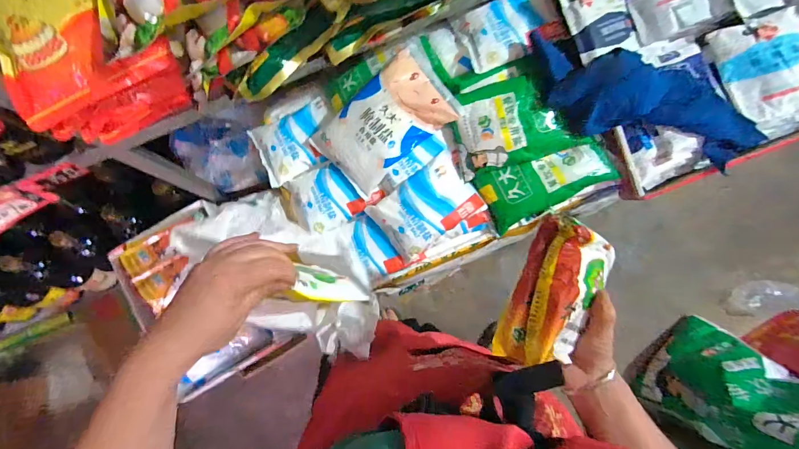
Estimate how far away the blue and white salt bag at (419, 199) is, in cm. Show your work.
Edges: (391, 244), (472, 185)
Real size ≈ 16.6 cm
Size in pixels = √((472 − 391)² + (244 − 185)²) = 100 px
Focal length ≈ 360 px
Distance from the camera = focal length × real size / size in pixels = 360 × 16.6 / 100 = 59.8 cm
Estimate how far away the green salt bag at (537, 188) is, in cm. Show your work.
Edges: (487, 205), (604, 148)
Real size ≈ 20.9 cm
Size in pixels = √((604 − 487)² + (205 − 148)²) = 130 px
Distance from the camera = focal length × real size / size in pixels = 360 × 20.9 / 130 = 57.9 cm
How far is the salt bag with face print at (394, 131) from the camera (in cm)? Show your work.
Edges: (344, 173), (434, 84)
Real size ≈ 20.7 cm
Size in pixels = √((434 − 344)² + (173 − 84)²) = 127 px
Distance from the camera = focal length × real size / size in pixels = 360 × 20.7 / 127 = 58.7 cm
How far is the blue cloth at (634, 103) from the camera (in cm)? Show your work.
Edges: (542, 79), (768, 139)
Real size ≈ 34.1 cm
Size in pixels = √((768 − 542)² + (139 − 79)²) = 234 px
Distance from the camera = focal length × real size / size in pixels = 360 × 34.1 / 234 = 52.5 cm
